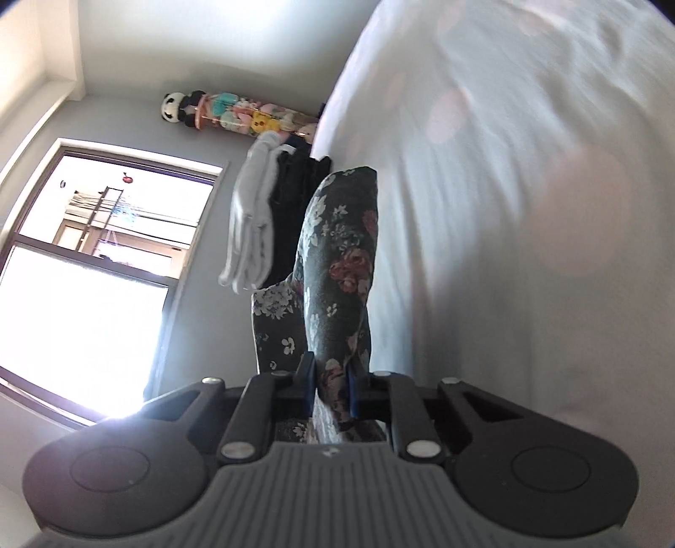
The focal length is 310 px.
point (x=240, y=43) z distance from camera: 4.9 ft
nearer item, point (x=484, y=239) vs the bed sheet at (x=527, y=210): the bed sheet at (x=527, y=210)
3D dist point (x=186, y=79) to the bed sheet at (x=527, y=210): 7.9 ft
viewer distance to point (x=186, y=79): 5.6 ft
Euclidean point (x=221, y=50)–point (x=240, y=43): 0.5 ft
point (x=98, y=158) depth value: 5.5 ft
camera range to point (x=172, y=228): 9.3 ft
